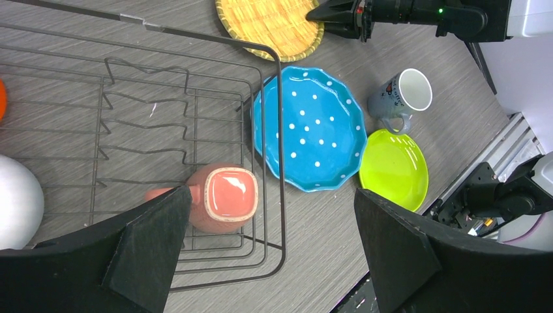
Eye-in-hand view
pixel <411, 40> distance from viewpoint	0.58 m
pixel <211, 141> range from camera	0.39 m
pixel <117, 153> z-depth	0.34 m
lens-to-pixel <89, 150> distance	0.33 m
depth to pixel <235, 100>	0.41 m
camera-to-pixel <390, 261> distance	0.10 m
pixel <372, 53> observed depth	0.53 m
